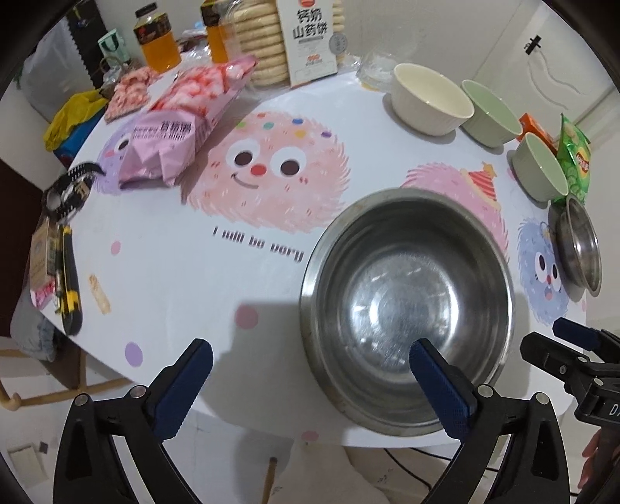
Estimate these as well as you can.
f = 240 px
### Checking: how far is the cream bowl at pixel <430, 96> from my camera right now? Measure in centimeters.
24.9 cm

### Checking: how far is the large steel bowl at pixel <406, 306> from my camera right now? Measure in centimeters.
19.9 cm

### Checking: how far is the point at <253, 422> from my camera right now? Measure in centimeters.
17.5 cm

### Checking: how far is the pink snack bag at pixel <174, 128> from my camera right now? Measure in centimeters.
16.4 cm

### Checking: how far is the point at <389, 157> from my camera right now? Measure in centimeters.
23.5 cm

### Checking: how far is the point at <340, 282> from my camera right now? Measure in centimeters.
18.7 cm

